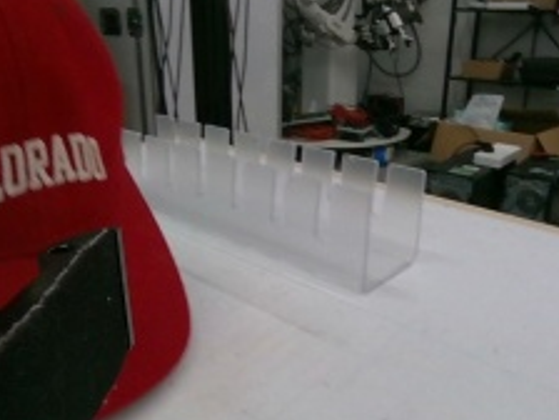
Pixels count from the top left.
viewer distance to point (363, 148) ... 304 cm
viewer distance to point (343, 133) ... 308 cm
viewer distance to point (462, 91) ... 327 cm
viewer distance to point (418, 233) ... 37 cm
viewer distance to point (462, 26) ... 322 cm
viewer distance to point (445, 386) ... 25 cm
